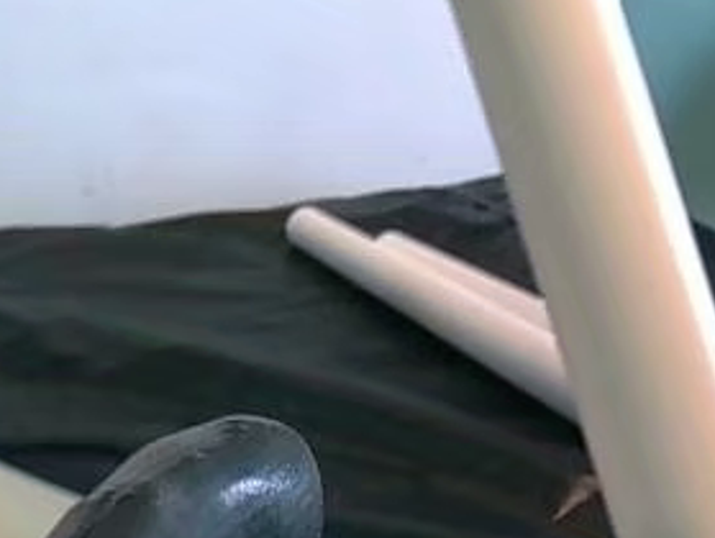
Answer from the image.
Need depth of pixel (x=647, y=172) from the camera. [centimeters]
about 20.9 cm
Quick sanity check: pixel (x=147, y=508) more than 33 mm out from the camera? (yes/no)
yes
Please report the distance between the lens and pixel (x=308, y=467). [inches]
about 3.9 in
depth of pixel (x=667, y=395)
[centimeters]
about 20.5 cm
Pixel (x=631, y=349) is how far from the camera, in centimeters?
about 20.6 cm
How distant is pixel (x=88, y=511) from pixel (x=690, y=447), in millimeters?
about 154 mm
